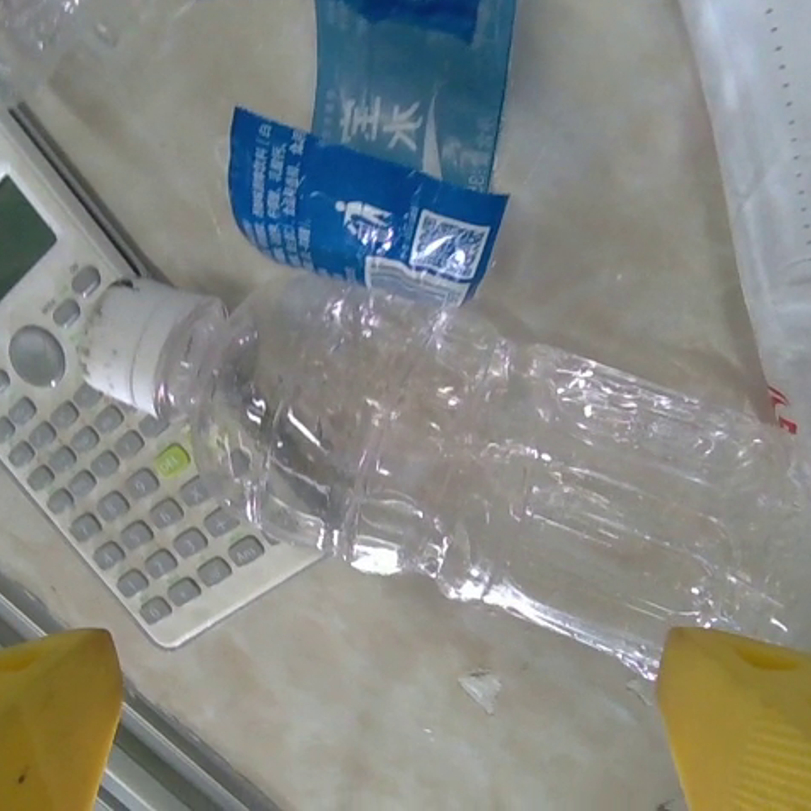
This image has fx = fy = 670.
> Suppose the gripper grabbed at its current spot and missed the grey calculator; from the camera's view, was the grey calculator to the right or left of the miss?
left
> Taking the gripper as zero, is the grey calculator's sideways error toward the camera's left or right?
left
